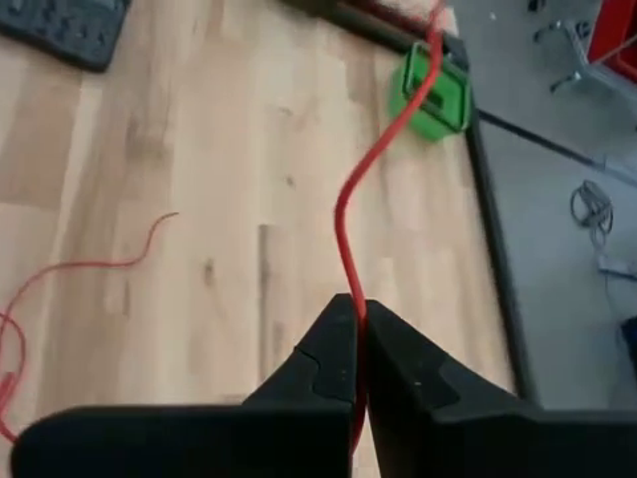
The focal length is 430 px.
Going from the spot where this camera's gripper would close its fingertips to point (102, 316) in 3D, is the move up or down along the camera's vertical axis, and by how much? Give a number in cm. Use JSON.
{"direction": "down", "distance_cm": 4.3}

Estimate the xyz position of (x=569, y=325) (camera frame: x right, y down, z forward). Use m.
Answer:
(1.185, 0.410, 2.012)

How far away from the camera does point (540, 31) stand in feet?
9.442

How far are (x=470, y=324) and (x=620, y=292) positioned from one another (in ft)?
7.645

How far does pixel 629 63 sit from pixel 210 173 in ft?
10.129

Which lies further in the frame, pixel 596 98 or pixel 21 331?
pixel 596 98

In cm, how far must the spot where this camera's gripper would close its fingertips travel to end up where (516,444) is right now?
7.1

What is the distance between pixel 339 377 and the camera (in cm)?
6.5

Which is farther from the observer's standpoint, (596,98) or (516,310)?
(596,98)

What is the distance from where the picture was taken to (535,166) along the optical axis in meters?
2.326

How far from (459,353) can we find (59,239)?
44.6cm

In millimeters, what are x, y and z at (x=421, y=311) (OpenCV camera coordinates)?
(124, 87, 517)

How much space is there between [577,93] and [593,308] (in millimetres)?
1595

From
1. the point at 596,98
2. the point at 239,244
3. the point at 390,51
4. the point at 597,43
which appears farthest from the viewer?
the point at 596,98

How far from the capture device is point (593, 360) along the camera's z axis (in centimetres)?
201.7

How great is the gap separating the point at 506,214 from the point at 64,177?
6.628 feet

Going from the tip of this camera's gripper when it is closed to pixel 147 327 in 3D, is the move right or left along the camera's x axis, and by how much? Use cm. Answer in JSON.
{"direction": "left", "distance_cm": 15.2}

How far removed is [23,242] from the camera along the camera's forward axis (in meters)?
0.329

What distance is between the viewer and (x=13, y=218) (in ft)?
1.087

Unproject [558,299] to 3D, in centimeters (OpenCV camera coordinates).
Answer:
(113.8, 28.7, 203.1)

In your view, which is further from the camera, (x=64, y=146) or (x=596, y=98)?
(x=596, y=98)

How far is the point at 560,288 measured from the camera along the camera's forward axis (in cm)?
207.2

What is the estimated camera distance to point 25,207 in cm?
33.8

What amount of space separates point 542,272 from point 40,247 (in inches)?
84.35

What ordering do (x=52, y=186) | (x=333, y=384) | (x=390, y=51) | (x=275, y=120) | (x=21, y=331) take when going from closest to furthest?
(x=333, y=384) → (x=21, y=331) → (x=52, y=186) → (x=275, y=120) → (x=390, y=51)

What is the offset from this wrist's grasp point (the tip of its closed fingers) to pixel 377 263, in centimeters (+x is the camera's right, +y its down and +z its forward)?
(5.9, 1.0, 39.7)

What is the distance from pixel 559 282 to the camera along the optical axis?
2.087 metres
